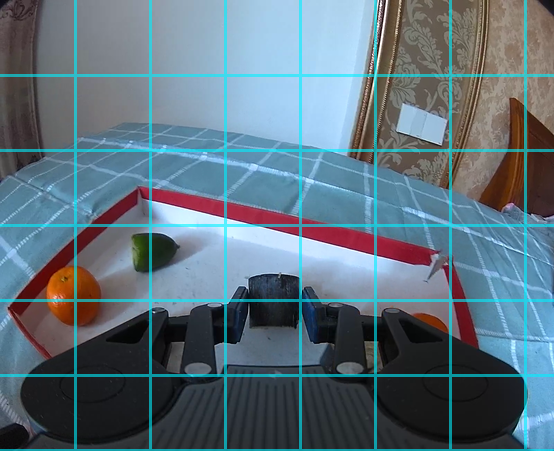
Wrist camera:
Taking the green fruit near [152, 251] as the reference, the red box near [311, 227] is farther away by 4.0 cm.
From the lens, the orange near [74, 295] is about 12.7 cm away.
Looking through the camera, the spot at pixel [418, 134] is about 65.3 cm away.
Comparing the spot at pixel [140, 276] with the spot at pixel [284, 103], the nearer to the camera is the spot at pixel [140, 276].
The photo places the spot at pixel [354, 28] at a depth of 55.8 cm.
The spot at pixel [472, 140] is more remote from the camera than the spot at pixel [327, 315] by 59.3 cm.
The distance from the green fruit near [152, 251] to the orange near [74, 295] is 7.4 cm.
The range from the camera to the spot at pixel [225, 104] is 71.2 cm.
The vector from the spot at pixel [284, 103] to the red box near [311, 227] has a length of 61.0 cm.
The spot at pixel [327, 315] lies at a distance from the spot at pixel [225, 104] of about 76.1 cm.
